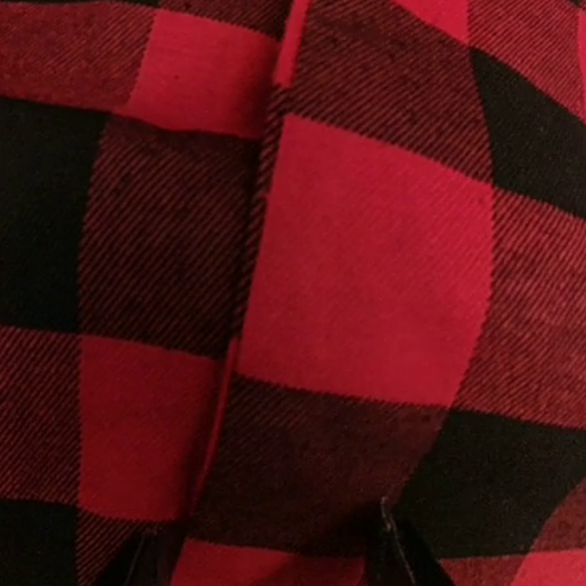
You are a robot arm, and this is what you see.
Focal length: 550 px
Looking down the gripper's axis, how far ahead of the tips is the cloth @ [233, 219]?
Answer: 1.6 centimeters
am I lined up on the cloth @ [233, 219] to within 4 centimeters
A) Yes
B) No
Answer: B
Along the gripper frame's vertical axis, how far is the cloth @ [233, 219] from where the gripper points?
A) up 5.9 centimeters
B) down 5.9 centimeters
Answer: A
